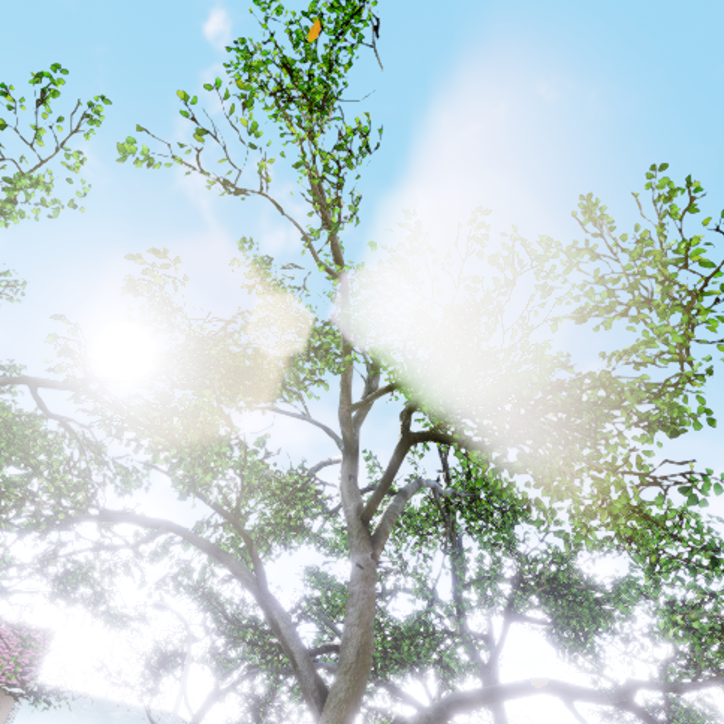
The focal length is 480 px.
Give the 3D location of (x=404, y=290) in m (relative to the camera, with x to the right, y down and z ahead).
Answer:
(0.63, -1.12, 7.45)

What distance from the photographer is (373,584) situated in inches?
274

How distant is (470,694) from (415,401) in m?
3.79

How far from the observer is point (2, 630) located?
2946 cm

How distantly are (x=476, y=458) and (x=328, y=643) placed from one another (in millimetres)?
3659

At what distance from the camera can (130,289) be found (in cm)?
512

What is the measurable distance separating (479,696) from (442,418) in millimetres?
3634

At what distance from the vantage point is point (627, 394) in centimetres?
579

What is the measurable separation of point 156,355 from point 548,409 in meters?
5.02

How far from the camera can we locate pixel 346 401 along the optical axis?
911cm

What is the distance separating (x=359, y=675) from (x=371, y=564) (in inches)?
52.5

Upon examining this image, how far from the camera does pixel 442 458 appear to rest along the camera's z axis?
15821 mm

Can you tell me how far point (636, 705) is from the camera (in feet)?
24.2

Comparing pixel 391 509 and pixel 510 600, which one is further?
pixel 510 600

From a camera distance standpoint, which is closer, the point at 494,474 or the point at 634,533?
the point at 494,474

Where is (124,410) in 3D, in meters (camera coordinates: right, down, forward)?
(-2.77, 0.56, 5.41)

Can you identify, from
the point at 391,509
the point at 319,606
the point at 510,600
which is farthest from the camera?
the point at 319,606

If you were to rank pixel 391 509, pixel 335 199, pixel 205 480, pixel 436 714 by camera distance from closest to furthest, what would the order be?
pixel 205 480 < pixel 436 714 < pixel 335 199 < pixel 391 509

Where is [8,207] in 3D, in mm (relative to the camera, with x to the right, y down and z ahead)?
(-5629, -2451, 6930)

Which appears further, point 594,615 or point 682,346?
point 594,615

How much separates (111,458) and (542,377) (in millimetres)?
9094

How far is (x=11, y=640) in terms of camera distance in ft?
95.5

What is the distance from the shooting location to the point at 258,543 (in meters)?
9.74
